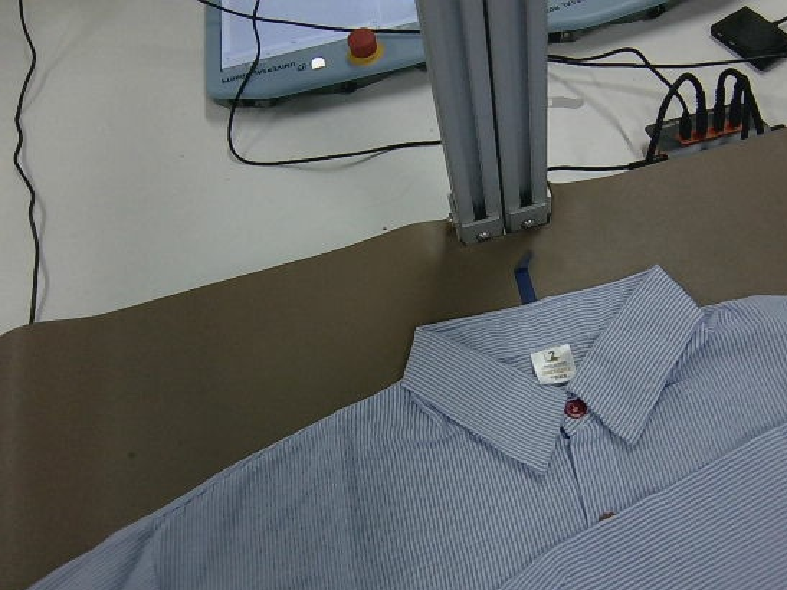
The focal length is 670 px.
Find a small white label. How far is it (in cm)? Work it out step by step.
Pixel: (554, 366)
Edges: (534, 371), (573, 361)
Size in pixels = sqrt((573 - 534)^2 + (371 - 361)^2) = 40 px
True size: about 2.6 cm
Depth = focal length * true size / size in pixels = 670 * 2.6 / 40 = 43.5 cm
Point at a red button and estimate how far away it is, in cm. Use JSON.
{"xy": [577, 409], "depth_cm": 40.6}
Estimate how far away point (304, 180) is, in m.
0.661
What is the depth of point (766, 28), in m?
0.658
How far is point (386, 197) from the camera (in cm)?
63.8
